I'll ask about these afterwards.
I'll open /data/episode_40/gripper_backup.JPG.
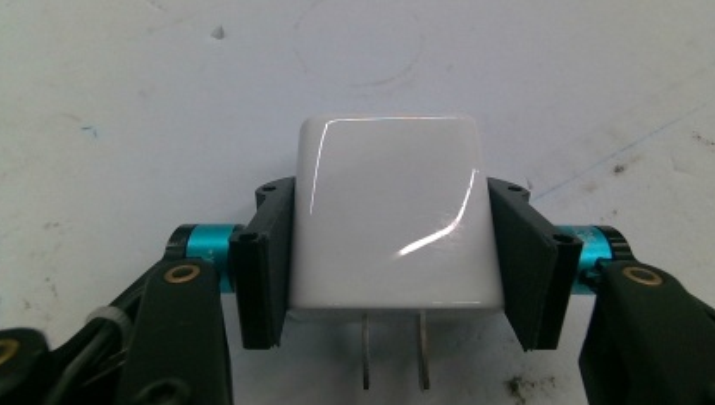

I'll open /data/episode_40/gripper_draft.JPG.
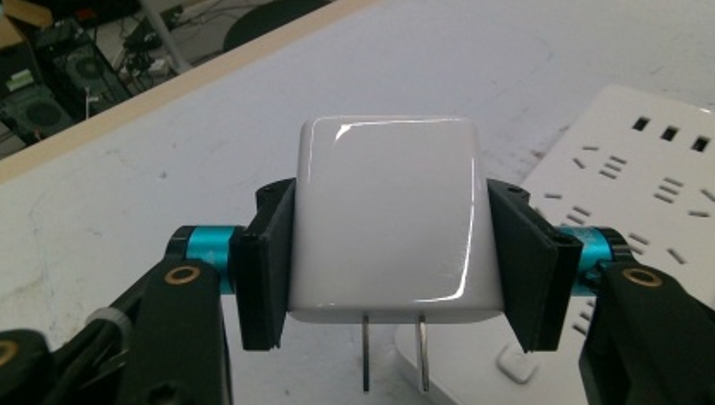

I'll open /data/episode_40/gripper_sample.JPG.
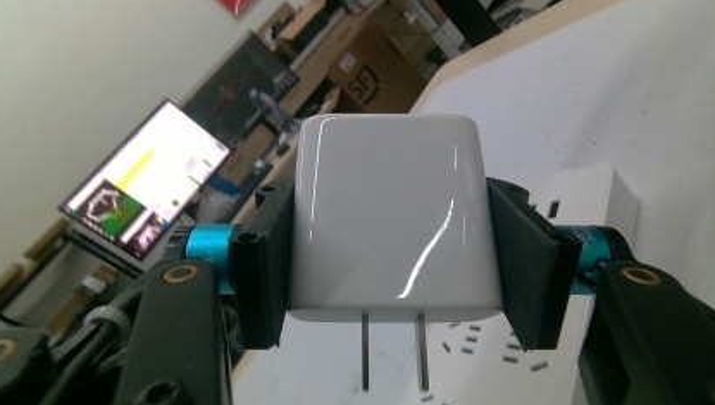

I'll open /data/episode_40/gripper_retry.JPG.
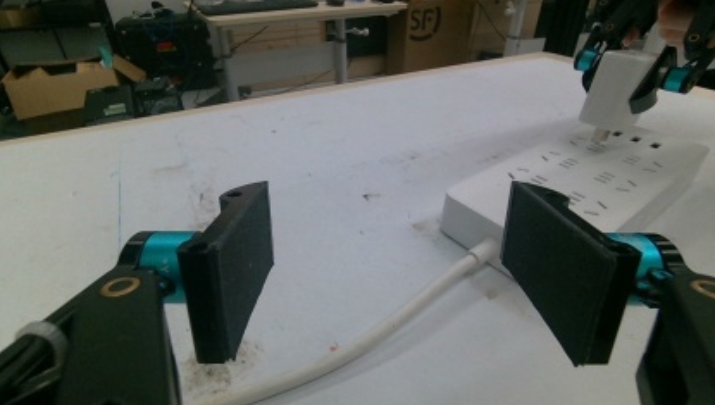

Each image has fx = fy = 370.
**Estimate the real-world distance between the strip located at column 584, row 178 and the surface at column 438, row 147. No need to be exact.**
about 13 centimeters

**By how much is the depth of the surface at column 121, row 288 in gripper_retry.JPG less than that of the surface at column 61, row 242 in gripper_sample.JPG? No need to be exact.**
269 centimeters

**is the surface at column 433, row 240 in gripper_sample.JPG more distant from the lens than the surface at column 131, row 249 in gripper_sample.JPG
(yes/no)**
no

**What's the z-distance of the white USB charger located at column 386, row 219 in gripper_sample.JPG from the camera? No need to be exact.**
about 9 centimeters

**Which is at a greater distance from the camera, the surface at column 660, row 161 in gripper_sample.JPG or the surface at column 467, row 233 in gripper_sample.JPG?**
the surface at column 660, row 161 in gripper_sample.JPG

